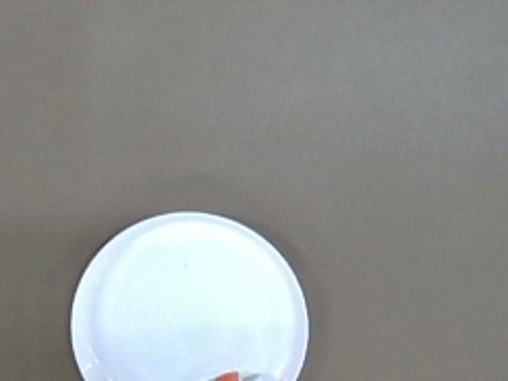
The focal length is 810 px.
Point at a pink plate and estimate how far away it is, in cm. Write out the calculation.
Position in the image: (164, 309)
Edges: (71, 328), (309, 328)
Size in pixels = 309 - 71 = 238 px
Real size ≈ 18.6 cm
Depth = focal length * real size / size in pixels = 810 * 18.6 / 238 = 63.3 cm
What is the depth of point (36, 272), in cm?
63.9
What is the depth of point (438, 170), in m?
0.612
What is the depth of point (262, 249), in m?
0.618
